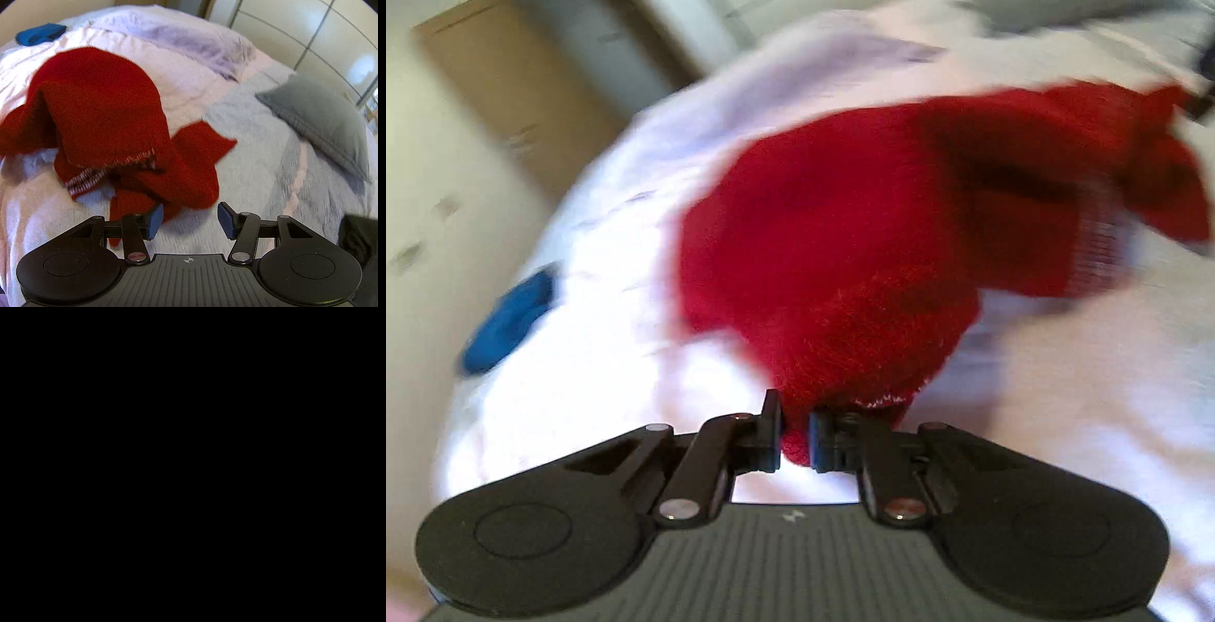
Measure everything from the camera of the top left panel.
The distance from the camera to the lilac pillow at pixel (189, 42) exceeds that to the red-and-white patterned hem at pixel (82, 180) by 338 millimeters.
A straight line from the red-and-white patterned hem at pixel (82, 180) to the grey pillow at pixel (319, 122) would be 583 millimeters long.
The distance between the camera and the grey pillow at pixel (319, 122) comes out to 395 millimeters.
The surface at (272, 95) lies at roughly 471 millimeters from the camera.
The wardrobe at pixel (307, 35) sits 1128 millimeters from the camera.
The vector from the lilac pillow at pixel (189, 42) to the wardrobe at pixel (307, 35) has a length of 1639 millimeters.
